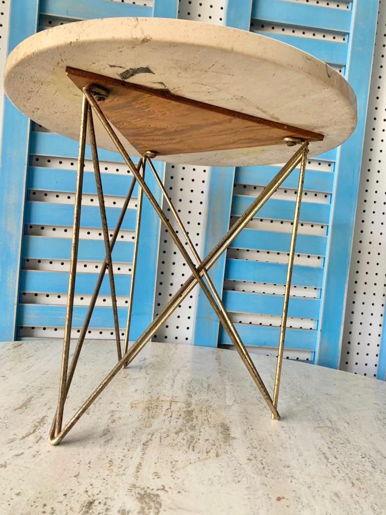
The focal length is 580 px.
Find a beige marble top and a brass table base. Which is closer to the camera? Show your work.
Beige marble top: at (185, 74), depth ≈ 57.9 cm
Brass table base: at (185, 286), depth ≈ 77.0 cm
Compare the depths: 57.9 < 77.0
Closer to the camera: beige marble top
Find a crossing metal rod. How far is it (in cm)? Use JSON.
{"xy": [186, 286], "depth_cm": 76.8}
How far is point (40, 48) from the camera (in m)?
0.574
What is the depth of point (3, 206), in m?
1.143
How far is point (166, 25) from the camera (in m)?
0.531
